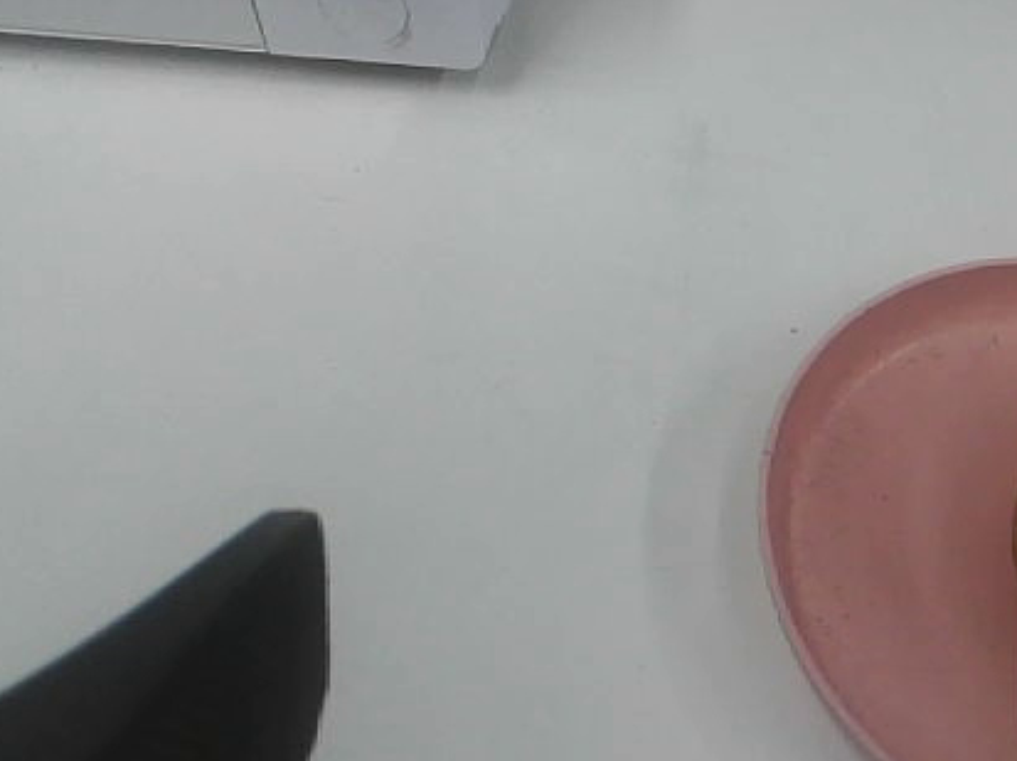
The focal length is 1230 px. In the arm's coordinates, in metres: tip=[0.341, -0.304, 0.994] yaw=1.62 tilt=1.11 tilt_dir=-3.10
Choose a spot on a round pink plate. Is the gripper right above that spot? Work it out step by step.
Round pink plate: pixel (890, 528)
Going straight down, the gripper lands: below the image
Error right in the image: about 0.074 m
Error up in the image: about 0.150 m
Image right, in the arm's axes = (cos(yaw), sin(yaw)) = (cos(1.62), sin(1.62)) = (-0.049, 0.999)
Image up, in the arm's axes = (-sin(yaw), cos(yaw)) = (-0.999, -0.049)
Move = error right * image right + error up * image up = 0.074 * (-0.049, 0.999) + 0.150 * (-0.999, -0.049) = (-0.153, 0.067) m
New position = tip + move = (0.341, -0.304) + (-0.153, 0.067) = (0.188, -0.237) m
Distance to move = sqrt((-0.153)^2 + 0.067^2) = 0.167 m
Lined up (within 0.02 m)? 0.167 >= 0.02, so no
